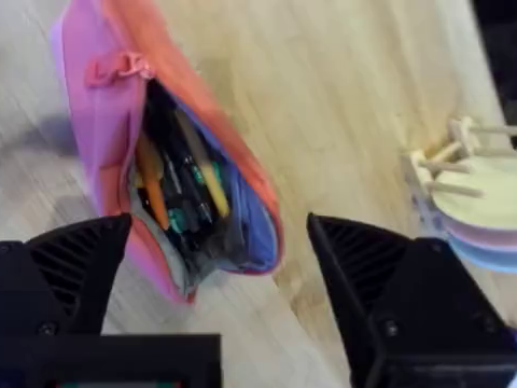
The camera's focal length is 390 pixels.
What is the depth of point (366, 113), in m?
0.375
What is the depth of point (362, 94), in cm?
36.9
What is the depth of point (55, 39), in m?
0.274
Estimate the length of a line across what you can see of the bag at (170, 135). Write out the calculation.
Actual size ≈ 9.3 cm
Endpoints: (91, 189), (216, 105)
Apparent size = sqrt((216 - 91)^2 + (189 - 105)^2) = 151 px
